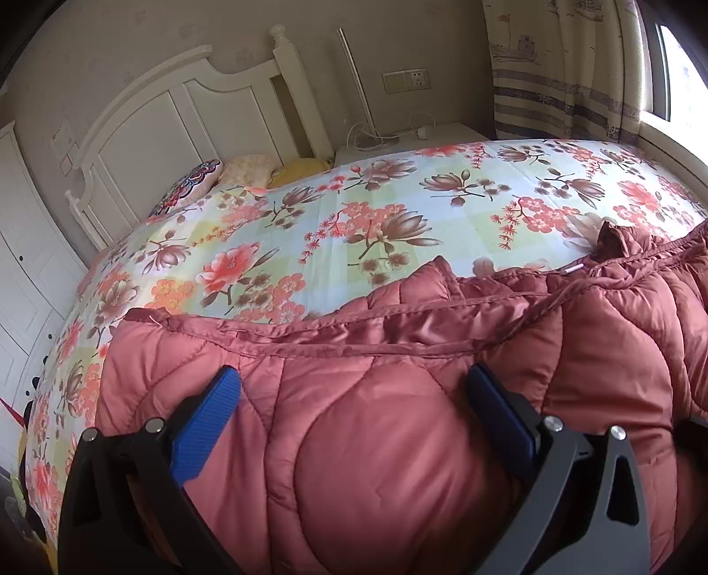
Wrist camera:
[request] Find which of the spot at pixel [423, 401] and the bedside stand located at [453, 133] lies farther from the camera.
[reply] The more distant is the bedside stand located at [453, 133].
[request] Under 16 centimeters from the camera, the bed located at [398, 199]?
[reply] no
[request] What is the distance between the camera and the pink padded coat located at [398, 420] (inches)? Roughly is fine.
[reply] Depth: 4 inches.
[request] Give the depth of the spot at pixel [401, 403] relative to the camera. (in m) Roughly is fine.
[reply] About 0.10 meters.
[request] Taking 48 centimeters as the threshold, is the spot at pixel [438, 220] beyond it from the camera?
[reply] no
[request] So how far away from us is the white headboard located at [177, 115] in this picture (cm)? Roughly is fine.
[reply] 77 centimeters from the camera.
